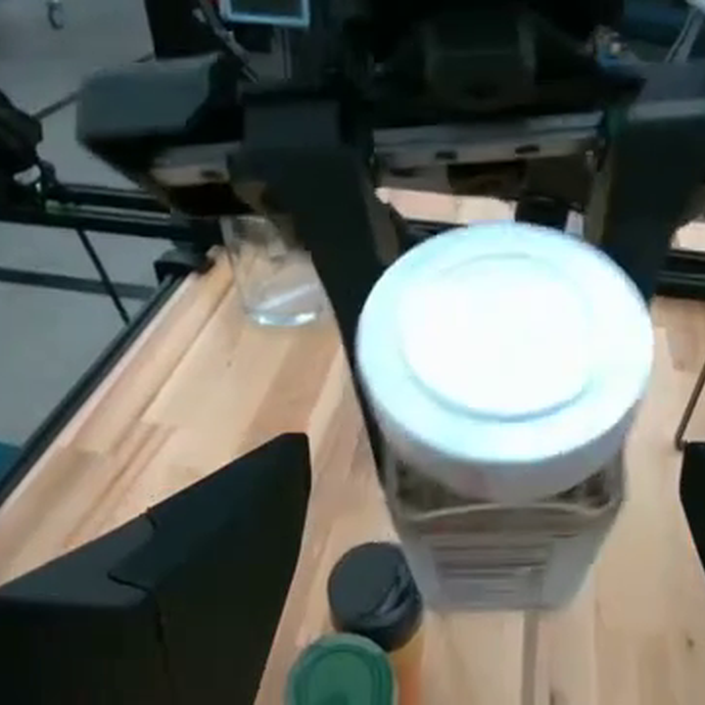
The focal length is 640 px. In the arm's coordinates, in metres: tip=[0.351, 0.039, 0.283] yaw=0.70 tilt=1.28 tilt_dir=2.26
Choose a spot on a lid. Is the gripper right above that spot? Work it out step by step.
Lid: at (504, 343)
Spot straight below the gripper: (501, 465)
Offset right in the picture: about -0.001 m
Offset up in the picture: about 0.002 m
Picture right, in the arm's axes = (cos(yaw), sin(yaw)) = (cos(0.70), sin(0.70)) = (0.765, 0.644)
Picture up, in the arm's axes = (-sin(yaw), cos(yaw)) = (-0.644, 0.765)
Move = offset right * picture right + offset up * picture up = -0.001 * (0.765, 0.644) + 0.002 * (-0.644, 0.765) = (-0.002, 0.001) m
Goal = tip + move = (0.351, 0.039) + (-0.002, 0.001) = (0.349, 0.040) m
Distance to move = sqrt((-0.002)^2 + 0.001^2) = 0.002 m
Lined up (within 0.02 m)? 0.002 < 0.02, so yes
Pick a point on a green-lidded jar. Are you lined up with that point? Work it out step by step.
Green-lidded jar: at (343, 674)
Spot straight below the gripper: (501, 465)
Offset right in the picture: about -0.044 m
Offset up in the picture: about 0.053 m, ignoring height (the point only appears below the landing spot because of the viewpoint)
Picture right, in the arm's axes = (cos(yaw), sin(yaw)) = (cos(0.70), sin(0.70)) = (0.765, 0.644)
Picture up, in the arm's axes = (-sin(yaw), cos(yaw)) = (-0.644, 0.765)
Move = offset right * picture right + offset up * picture up = -0.044 * (0.765, 0.644) + 0.053 * (-0.644, 0.765) = (-0.068, 0.012) m
Goal = tip + move = (0.351, 0.039) + (-0.068, 0.012) = (0.283, 0.051) m
Distance to move = sqrt((-0.068)^2 + 0.012^2) = 0.069 m
Lined up (within 0.02 m)? 0.069 >= 0.02, so no
